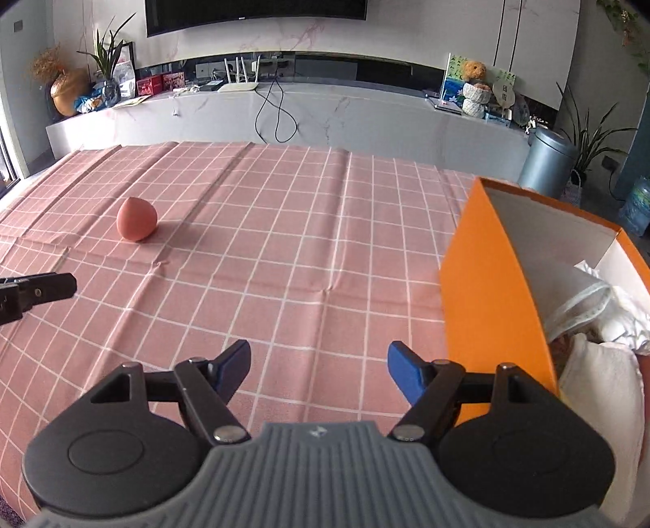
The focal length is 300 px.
**Question:** the depth at point (x=345, y=96) in centimetres? Format: JSON
**Answer:** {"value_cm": 121}

**Question:** So which is further, point (x=155, y=248) or point (x=504, y=45)? Format: JSON
**Answer:** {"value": "point (x=504, y=45)"}

**Question:** I want to know how far point (x=388, y=413) is from the camera. (Unit: centimetres) Format: JSON
**Answer:** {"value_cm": 20}

**Question:** Point (x=423, y=71): how much farther than point (x=419, y=264) in centimetres? Format: JSON
**Answer:** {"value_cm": 95}

**Question:** Distance of point (x=335, y=228) from the lens in centimetres? Format: JSON
**Answer:** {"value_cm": 35}

